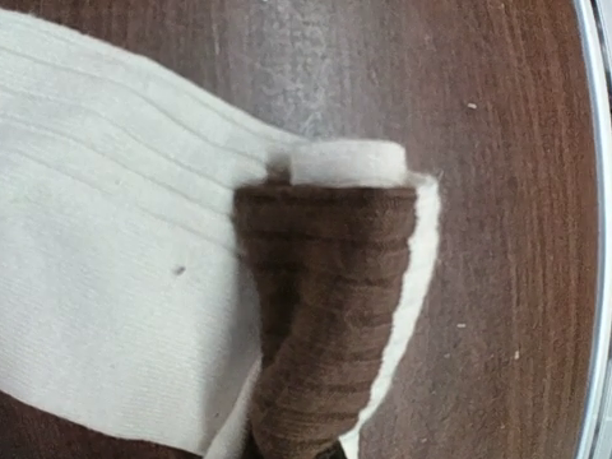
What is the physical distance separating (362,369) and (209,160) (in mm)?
52

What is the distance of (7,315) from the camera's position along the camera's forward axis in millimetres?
73

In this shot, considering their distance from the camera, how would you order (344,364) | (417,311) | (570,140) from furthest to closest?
1. (570,140)
2. (417,311)
3. (344,364)

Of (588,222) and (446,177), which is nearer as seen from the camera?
(446,177)

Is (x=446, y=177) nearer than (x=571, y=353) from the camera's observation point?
Yes

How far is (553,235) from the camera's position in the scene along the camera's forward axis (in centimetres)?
13.7

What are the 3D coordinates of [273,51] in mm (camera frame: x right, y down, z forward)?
(-7, -41, 93)

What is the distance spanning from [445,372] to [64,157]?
11.6cm

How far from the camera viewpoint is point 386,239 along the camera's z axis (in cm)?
7.4

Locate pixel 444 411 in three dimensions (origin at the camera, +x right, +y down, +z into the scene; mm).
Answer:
(44, 57, 122)

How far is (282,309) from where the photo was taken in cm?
8.6

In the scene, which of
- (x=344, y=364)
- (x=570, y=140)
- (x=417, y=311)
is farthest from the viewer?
(x=570, y=140)

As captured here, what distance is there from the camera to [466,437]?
12.7 centimetres

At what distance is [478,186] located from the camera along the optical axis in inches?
4.70

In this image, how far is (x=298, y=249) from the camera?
8.3 cm

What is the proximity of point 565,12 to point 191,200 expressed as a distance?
161mm

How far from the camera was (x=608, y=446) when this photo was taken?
0.18 m

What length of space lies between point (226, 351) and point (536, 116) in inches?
4.82

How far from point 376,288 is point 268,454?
3.9cm

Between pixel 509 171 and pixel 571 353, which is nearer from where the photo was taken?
pixel 509 171

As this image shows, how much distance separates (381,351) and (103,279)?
0.187ft

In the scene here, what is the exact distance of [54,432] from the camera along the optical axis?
0.08 metres

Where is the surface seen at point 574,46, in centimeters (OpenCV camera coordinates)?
(10.9, -7.3, 13.9)
